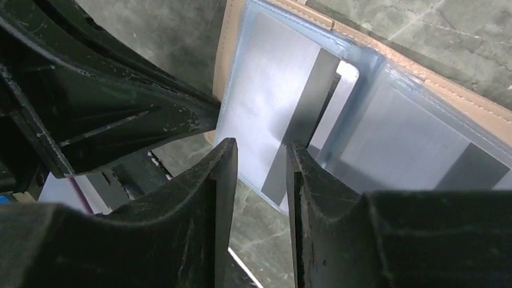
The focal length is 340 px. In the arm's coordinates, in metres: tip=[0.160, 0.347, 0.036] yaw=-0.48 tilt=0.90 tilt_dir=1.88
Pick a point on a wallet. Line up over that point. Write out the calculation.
Wallet: at (303, 78)
Going straight down, the gripper lands at: (284, 135)
Offset right in the picture ~ 0.010 m
Offset up in the picture ~ 0.029 m
Picture right, in the arm's axes = (cos(yaw), sin(yaw)) = (cos(-0.48), sin(-0.48)) = (0.887, -0.462)
Picture up, in the arm's axes = (-sin(yaw), cos(yaw)) = (0.462, 0.887)
Move = offset right * picture right + offset up * picture up = 0.010 * (0.887, -0.462) + 0.029 * (0.462, 0.887) = (0.022, 0.021) m
Goal = tip + move = (0.160, 0.347) + (0.022, 0.021) = (0.182, 0.368) m
Length of the move = sqrt(0.022**2 + 0.021**2) = 0.030 m
Lined up before the move (within 0.02 m)? 0.030 >= 0.02, so no
